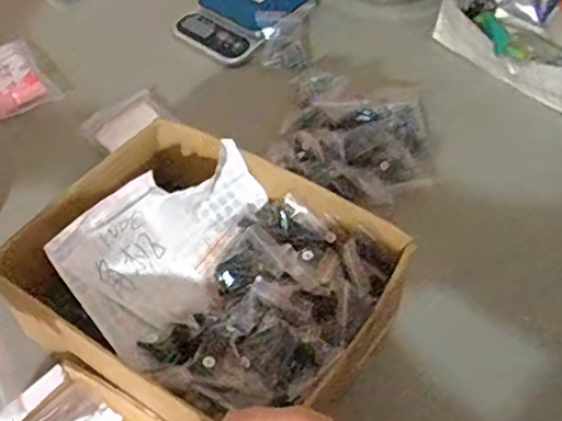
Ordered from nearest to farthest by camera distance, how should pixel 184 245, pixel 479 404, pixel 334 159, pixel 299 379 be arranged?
pixel 299 379, pixel 184 245, pixel 479 404, pixel 334 159

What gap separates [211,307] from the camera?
63.3cm

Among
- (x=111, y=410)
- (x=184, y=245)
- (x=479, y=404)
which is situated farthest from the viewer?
(x=479, y=404)

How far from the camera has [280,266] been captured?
61.8 cm

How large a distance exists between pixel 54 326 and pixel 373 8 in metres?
0.788

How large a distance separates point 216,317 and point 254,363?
0.069m

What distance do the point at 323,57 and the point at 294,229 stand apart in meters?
0.423

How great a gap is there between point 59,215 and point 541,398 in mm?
539

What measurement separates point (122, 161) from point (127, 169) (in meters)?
0.010

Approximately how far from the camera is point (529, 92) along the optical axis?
0.909 m

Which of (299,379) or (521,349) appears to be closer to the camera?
(299,379)

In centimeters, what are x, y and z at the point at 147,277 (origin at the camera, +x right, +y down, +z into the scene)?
(-13.2, 6.7, 63.2)

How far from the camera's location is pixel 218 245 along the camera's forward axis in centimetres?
64.9

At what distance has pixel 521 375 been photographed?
709 millimetres

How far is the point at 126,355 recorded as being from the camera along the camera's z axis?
22.96 inches

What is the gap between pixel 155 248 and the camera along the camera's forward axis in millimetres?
642

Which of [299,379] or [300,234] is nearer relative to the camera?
[299,379]

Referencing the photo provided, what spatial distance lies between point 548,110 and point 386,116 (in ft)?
0.754

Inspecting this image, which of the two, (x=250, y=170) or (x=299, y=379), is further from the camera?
(x=250, y=170)

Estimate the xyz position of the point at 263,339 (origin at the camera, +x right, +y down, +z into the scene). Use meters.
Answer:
(-0.015, 0.110, 0.552)

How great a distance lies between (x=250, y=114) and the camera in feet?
3.386

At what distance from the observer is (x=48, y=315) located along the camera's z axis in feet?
1.817

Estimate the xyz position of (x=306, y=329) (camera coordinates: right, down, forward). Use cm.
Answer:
(2.2, 10.3, 56.2)
